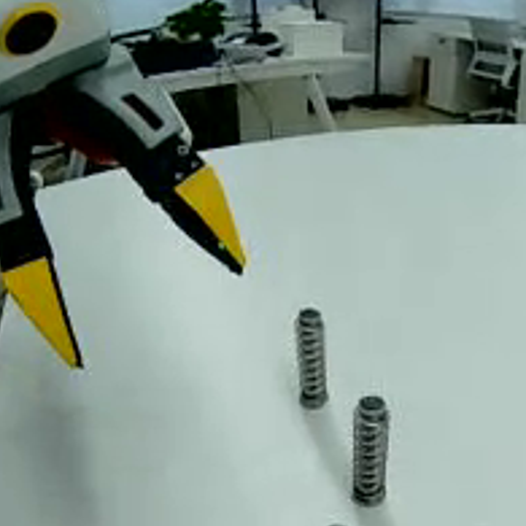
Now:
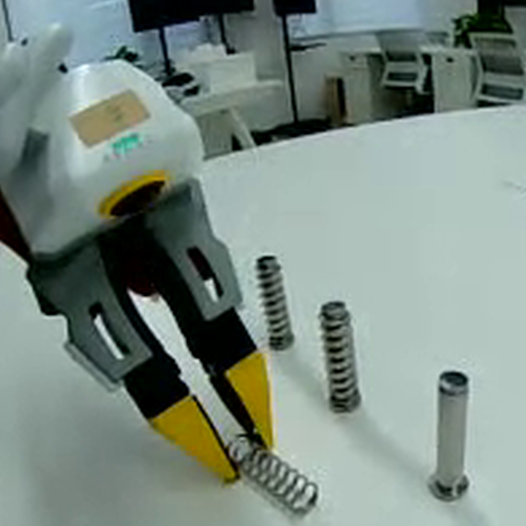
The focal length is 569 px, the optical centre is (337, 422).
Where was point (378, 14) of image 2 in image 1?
[475, 1]
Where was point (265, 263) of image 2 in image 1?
[308, 318]
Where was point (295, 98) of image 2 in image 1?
[378, 71]
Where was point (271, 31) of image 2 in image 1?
[363, 1]
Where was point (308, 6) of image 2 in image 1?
out of view
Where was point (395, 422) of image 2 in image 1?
out of view
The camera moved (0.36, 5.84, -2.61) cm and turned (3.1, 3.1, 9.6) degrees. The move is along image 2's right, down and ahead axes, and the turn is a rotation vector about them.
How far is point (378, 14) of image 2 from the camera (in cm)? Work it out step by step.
Match in image 1: (475, 1)
Lens distortion: too large to triangulate
Estimated depth ~ 436.4 cm
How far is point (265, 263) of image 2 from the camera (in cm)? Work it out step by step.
Match in image 1: (308, 318)
Lens distortion: too large to triangulate
Estimated depth ~ 32.3 cm
